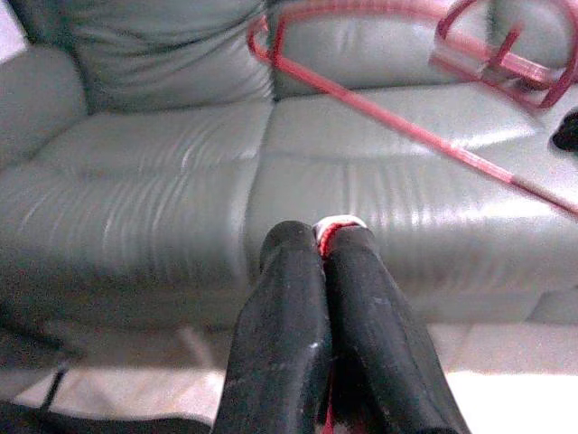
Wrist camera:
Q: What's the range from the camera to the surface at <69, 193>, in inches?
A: 24 in
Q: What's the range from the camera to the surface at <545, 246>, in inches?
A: 20 in
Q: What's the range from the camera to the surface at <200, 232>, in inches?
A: 21 in
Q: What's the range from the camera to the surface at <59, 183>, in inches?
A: 25 in
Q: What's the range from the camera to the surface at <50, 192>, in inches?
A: 24 in
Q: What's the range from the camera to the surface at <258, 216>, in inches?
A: 22 in
